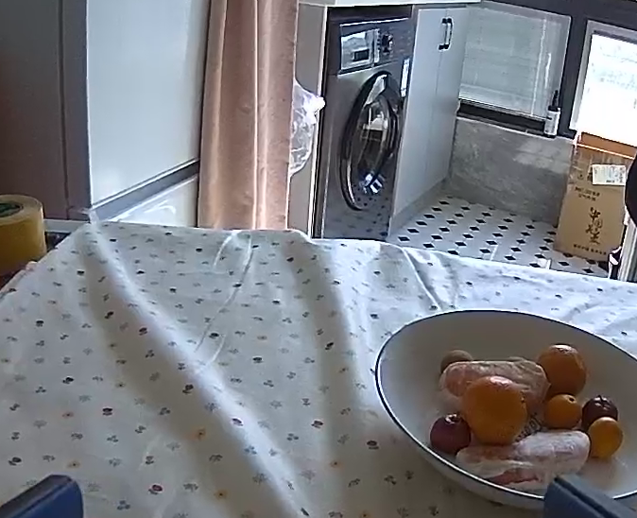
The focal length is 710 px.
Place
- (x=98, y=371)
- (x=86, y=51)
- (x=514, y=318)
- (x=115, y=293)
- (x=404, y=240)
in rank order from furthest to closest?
(x=404, y=240), (x=86, y=51), (x=115, y=293), (x=514, y=318), (x=98, y=371)

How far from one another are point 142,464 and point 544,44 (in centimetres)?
284.8

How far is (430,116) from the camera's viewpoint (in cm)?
263.8

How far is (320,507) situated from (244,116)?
112.4 centimetres

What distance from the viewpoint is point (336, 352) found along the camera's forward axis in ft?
1.68

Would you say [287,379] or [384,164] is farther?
[384,164]

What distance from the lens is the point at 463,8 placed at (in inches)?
105.63

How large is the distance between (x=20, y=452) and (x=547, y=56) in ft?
9.46

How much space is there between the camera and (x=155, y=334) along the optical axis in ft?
1.65

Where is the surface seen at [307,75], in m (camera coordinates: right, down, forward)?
(-0.028, -0.473, 1.769)

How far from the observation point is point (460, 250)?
8.363ft

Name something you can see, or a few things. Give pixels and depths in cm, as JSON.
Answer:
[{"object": "yellow tape roll", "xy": [4, 234], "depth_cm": 58.5}, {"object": "flowered tablecloth", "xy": [183, 401], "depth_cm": 44.0}]

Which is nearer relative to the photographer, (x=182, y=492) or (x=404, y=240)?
(x=182, y=492)

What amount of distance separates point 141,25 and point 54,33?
0.520ft

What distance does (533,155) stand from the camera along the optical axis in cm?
291.3

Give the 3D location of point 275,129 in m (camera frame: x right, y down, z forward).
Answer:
(-0.092, -0.278, 1.499)

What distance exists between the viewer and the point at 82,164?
1111 millimetres

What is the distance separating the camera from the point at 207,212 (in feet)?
4.75
